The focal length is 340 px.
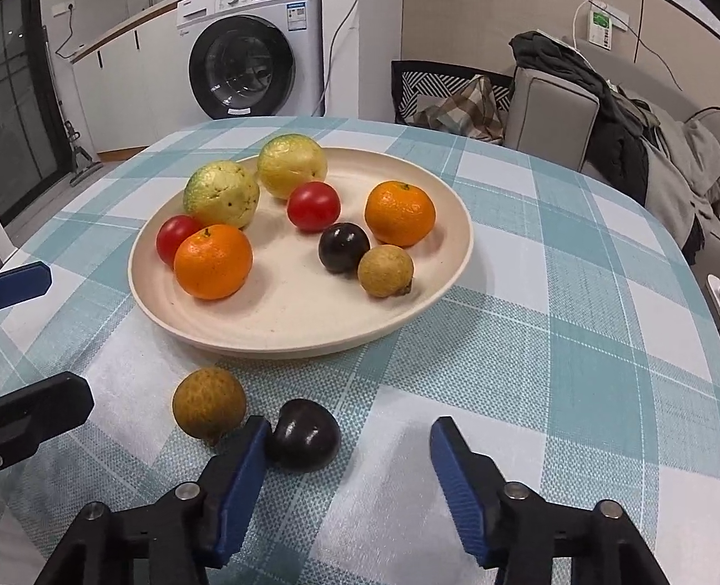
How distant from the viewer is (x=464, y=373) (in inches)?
5.74

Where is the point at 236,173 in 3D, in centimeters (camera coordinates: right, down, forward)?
(-7.1, -7.2, 18.4)

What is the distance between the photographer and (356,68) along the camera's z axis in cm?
102.0

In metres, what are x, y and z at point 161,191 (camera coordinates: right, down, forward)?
(-0.194, -0.108, 0.288)

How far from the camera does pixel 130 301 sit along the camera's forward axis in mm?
177

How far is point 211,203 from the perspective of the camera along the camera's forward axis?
0.580 ft

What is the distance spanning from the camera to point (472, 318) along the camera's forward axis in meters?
0.17

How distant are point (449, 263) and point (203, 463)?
14.9cm

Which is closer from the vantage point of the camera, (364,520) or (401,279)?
(364,520)

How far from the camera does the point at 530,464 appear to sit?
0.374 feet

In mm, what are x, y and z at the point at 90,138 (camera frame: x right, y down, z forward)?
(-1842, -1178, 1646)

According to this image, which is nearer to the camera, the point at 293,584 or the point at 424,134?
the point at 293,584

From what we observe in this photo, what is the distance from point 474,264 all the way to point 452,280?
64 millimetres

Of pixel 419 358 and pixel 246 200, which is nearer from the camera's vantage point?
pixel 419 358

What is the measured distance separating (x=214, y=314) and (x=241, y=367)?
0.04 meters

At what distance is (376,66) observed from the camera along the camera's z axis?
1.14m

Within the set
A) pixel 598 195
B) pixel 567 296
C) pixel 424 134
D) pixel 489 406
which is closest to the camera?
pixel 489 406

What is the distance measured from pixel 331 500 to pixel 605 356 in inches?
6.41

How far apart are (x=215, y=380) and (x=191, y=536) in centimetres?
6.2

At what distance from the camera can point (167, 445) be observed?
0.381 ft

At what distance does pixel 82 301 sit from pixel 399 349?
0.21 meters

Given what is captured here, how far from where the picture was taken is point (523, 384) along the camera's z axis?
141 millimetres

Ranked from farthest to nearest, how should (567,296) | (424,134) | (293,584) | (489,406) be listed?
(424,134)
(567,296)
(489,406)
(293,584)
